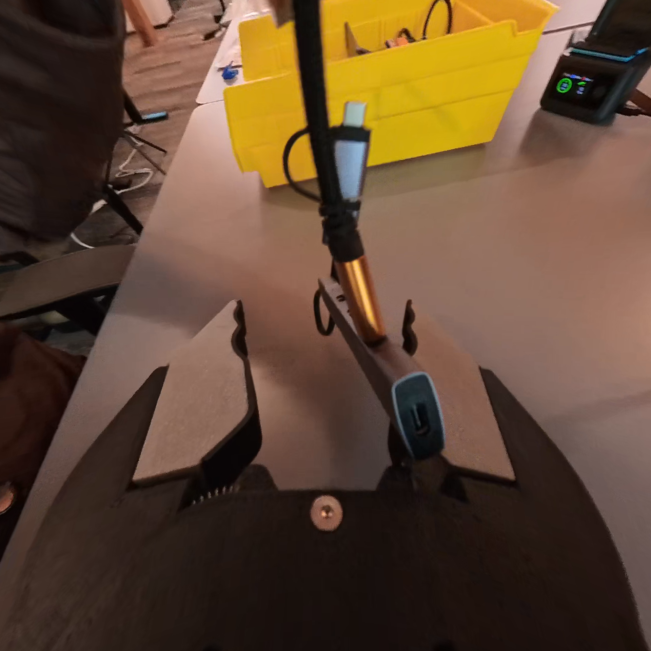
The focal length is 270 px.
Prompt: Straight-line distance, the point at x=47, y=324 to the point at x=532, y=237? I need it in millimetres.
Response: 1765

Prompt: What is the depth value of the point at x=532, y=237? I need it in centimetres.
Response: 23.7

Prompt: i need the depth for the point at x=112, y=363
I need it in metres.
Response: 0.232

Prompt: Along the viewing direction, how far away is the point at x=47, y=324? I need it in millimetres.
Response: 1245

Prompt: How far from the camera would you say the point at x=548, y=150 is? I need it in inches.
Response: 11.5

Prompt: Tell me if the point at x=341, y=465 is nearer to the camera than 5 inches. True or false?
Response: False.

